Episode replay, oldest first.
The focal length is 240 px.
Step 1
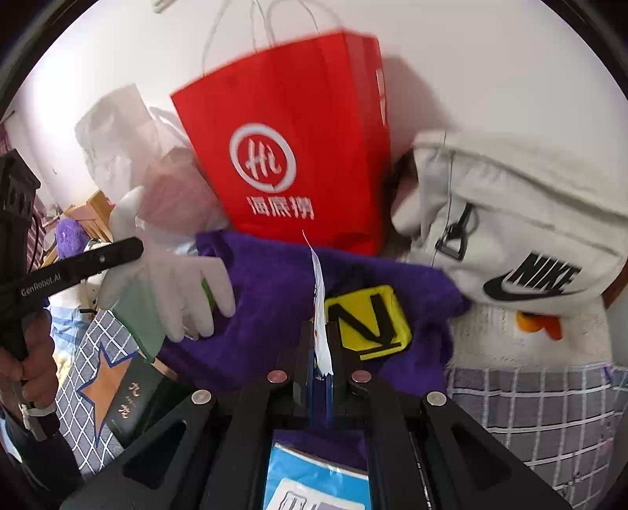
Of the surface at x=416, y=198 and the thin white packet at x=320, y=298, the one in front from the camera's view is the thin white packet at x=320, y=298.
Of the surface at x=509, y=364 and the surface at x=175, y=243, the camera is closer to the surface at x=509, y=364.
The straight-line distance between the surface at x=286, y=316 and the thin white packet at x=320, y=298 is 143 millimeters.
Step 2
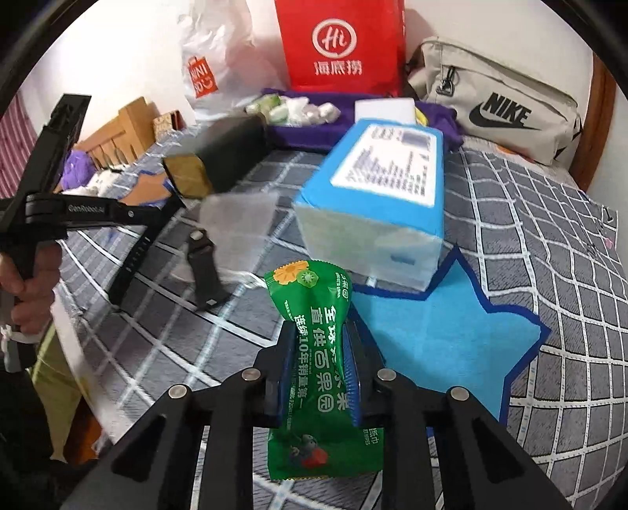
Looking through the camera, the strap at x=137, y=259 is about 192 millimeters away.
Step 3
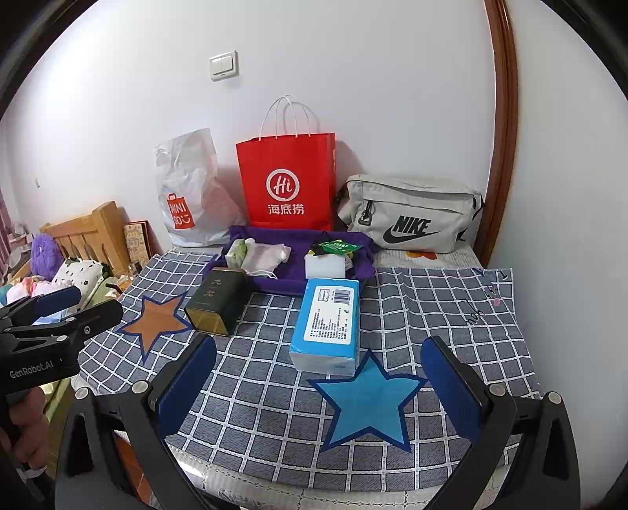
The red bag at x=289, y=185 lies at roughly 569 millimeters from the camera.
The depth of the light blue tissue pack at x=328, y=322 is 346 millimeters.
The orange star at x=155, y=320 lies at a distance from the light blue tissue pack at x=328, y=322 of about 368 millimeters.
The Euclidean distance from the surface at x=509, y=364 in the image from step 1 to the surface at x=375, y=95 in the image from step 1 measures 319 millimeters.
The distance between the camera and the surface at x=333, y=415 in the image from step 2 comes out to 86 millimeters.
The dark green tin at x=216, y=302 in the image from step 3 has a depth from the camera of 378 millimeters.
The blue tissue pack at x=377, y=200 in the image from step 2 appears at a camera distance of 130 millimeters.
